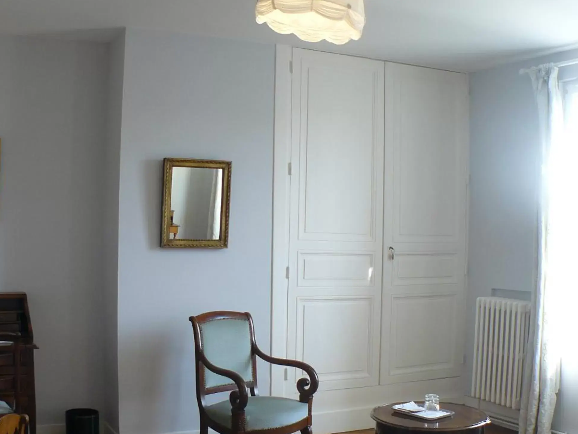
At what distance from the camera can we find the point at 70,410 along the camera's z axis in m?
4.86

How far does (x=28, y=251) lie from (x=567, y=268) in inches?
148

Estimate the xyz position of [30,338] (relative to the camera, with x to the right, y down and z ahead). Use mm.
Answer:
(-1646, 775, 4649)

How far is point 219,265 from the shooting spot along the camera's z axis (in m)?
5.04

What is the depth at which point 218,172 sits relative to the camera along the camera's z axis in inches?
197

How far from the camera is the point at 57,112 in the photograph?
5192 millimetres

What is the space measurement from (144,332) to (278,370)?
1019mm

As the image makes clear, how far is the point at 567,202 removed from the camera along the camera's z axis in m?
5.14

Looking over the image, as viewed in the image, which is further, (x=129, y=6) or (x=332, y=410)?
(x=332, y=410)

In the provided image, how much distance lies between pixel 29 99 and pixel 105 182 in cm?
76

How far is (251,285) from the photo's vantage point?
513cm

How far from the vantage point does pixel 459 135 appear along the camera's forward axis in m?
6.00

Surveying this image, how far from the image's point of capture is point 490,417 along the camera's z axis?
18.7 ft

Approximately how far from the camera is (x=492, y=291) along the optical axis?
5.74 m

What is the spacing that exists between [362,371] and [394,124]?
6.26 ft

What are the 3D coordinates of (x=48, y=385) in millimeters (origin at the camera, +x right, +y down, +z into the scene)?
(-1675, 1176, 5072)

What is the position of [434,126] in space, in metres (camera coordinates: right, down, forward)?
(1.16, -0.71, 5.89)

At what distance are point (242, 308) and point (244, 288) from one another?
138 millimetres

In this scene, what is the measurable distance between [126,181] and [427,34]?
2195 mm

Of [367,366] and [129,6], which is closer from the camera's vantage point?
[129,6]
